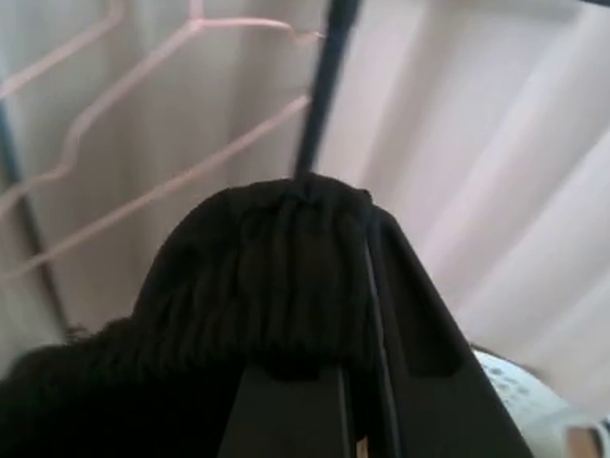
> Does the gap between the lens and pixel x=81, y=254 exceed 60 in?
No
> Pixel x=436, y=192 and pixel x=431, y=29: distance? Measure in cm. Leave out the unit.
24.3
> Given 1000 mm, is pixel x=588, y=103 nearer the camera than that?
Yes
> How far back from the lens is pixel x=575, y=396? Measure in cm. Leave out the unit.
129.6
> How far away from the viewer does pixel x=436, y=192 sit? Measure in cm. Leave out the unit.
73.7
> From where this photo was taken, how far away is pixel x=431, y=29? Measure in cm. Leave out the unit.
56.7
